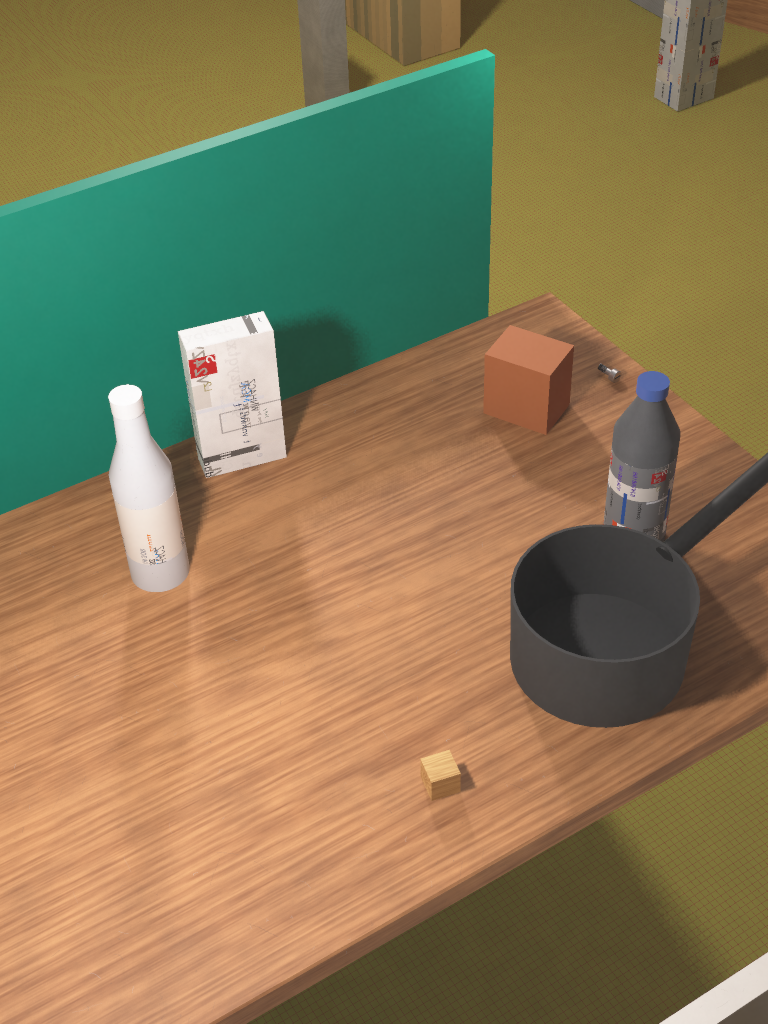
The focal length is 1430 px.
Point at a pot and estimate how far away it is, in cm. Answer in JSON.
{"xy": [611, 614], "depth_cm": 139.6}
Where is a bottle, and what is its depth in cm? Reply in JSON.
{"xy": [145, 498], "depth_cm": 135.2}
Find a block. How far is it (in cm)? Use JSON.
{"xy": [528, 379], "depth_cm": 155.7}
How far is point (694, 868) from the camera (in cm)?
211.3
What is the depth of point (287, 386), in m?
1.851
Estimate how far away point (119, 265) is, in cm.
160.1
